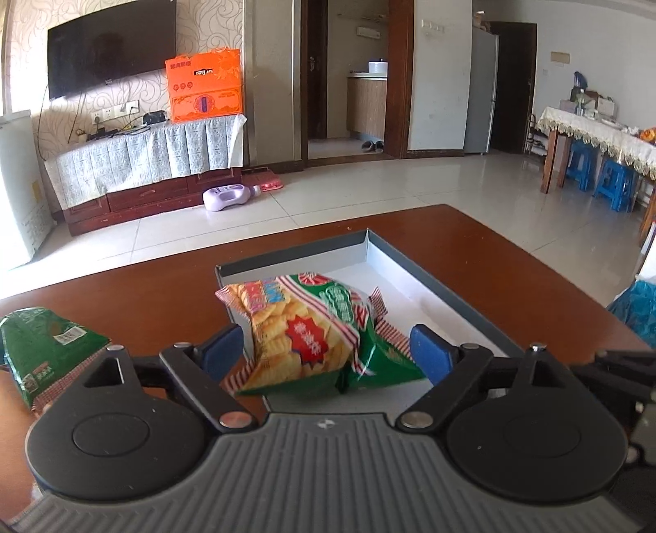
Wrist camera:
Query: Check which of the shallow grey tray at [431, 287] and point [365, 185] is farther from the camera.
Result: point [365, 185]
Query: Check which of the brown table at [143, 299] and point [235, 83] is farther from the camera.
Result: point [235, 83]
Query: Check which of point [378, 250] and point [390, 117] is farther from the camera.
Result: point [390, 117]
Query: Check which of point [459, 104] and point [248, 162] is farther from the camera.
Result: point [459, 104]
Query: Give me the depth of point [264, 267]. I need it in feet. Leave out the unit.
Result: 1.0
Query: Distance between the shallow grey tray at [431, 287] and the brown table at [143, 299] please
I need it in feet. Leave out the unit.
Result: 1.0
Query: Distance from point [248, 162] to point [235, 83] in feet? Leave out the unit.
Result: 2.4
